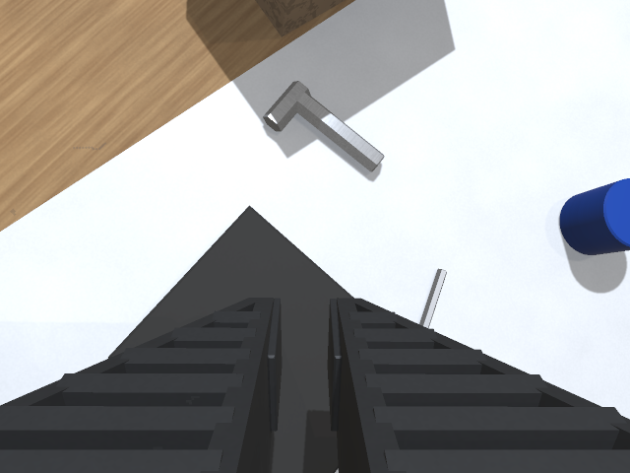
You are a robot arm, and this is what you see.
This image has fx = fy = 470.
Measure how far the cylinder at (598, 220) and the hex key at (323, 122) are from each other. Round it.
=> 9 cm.
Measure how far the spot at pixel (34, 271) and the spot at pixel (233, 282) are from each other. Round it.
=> 6 cm.
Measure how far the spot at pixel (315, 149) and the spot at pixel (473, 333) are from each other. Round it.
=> 8 cm.
